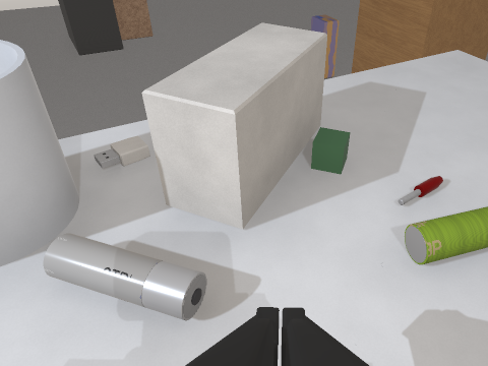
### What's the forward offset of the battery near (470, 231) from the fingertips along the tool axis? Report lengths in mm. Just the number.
78

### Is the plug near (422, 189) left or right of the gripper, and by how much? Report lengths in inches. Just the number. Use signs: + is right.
3.4

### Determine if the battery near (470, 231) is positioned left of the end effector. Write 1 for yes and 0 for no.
0

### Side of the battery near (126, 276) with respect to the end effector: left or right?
left

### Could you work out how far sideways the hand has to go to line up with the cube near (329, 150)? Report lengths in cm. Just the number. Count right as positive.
3.0

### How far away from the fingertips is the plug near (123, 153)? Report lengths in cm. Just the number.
18.6

